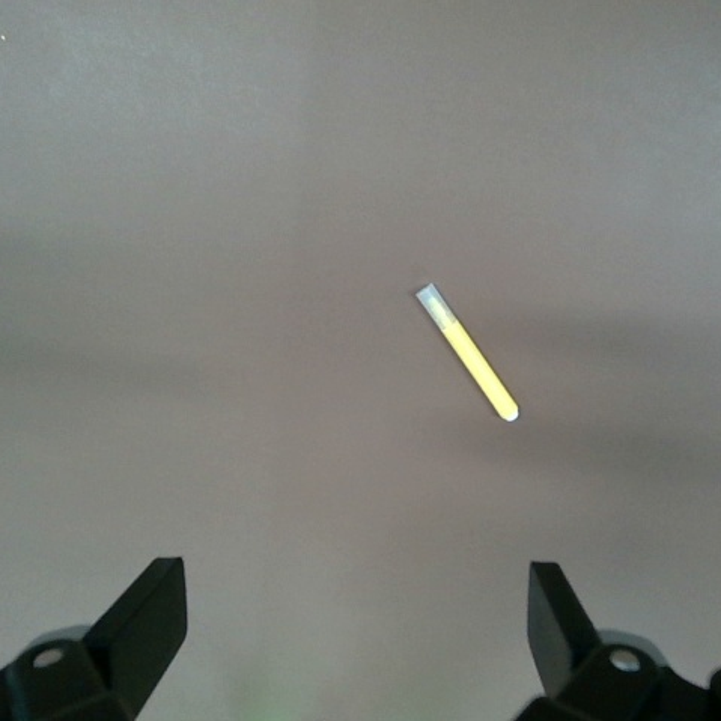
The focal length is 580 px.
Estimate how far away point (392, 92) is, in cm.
41.8
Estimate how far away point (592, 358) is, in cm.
48.0
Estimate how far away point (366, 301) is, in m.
0.464
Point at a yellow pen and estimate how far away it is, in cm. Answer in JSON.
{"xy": [470, 354], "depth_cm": 47.5}
